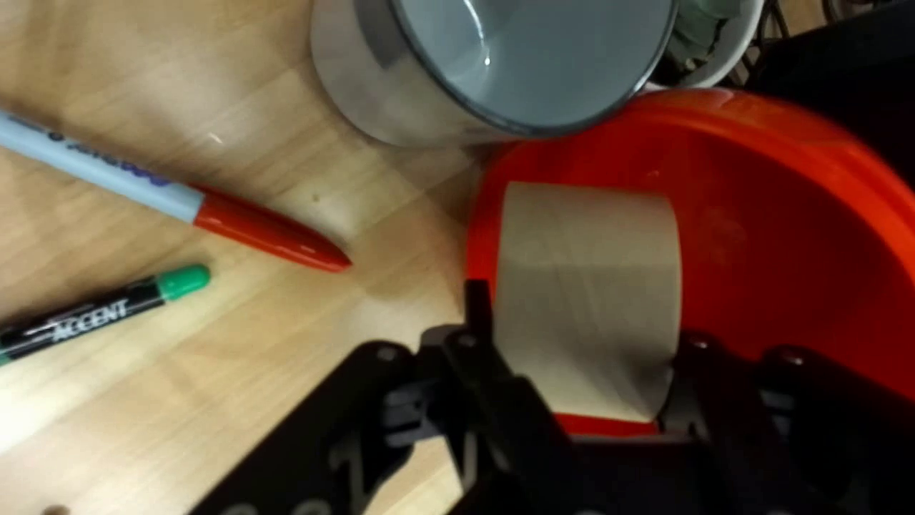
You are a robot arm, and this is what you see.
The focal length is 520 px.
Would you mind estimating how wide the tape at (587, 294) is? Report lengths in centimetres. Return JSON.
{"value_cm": 4.3}
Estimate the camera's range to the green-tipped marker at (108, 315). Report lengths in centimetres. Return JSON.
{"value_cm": 15.9}
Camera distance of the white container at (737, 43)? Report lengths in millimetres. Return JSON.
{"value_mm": 202}
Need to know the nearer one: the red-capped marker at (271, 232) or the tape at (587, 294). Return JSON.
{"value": "tape"}
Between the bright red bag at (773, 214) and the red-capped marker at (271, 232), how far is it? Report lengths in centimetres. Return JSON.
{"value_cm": 16.9}
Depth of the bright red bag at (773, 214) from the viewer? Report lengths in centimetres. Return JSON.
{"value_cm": 17.7}
